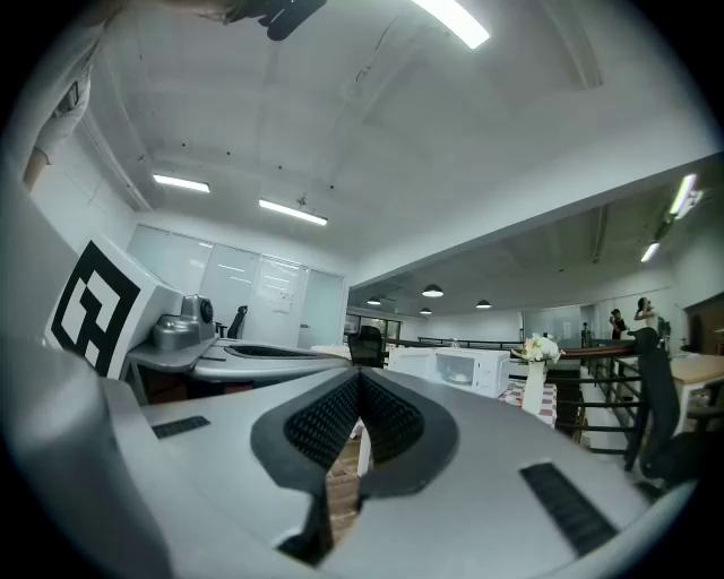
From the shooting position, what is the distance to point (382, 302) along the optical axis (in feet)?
20.44

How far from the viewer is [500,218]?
1413 mm

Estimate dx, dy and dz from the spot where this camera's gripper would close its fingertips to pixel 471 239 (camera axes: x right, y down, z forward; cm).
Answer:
(122.1, -60.5, 160.3)

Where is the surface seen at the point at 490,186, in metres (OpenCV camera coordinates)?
(1.465, -1.181, 1.536)

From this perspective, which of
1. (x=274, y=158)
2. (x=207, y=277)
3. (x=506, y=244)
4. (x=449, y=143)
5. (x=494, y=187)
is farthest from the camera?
(x=506, y=244)

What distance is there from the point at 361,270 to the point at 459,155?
3.04 metres

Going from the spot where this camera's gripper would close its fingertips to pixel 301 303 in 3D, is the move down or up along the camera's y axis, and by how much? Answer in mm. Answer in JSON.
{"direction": "down", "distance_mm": 307}

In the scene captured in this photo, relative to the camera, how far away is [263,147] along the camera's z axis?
7.279 feet

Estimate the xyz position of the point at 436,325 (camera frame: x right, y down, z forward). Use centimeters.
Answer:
(284.3, 146.3, 634.0)

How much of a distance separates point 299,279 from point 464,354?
365.1 cm

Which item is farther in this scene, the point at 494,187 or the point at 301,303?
the point at 301,303

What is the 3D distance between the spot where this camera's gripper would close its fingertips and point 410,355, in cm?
98.0

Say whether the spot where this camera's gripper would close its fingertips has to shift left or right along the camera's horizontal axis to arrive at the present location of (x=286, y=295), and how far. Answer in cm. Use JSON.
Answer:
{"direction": "left", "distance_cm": 171.7}

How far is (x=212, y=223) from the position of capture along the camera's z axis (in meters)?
2.99

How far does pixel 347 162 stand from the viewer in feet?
8.45

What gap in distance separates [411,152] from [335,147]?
1.22 meters

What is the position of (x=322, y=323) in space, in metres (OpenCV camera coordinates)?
(-0.972, 0.862, 3.970)

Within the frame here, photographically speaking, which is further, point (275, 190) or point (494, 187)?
point (275, 190)

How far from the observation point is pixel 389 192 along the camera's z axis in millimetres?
3110

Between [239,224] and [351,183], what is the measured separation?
2704 millimetres

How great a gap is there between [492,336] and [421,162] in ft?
18.65

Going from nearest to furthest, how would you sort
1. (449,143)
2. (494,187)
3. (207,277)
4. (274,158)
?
1. (494,187)
2. (449,143)
3. (274,158)
4. (207,277)

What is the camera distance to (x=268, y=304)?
3.42m

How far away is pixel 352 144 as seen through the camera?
7.356ft

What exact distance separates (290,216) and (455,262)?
4.62m

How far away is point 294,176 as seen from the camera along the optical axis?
2.88 m
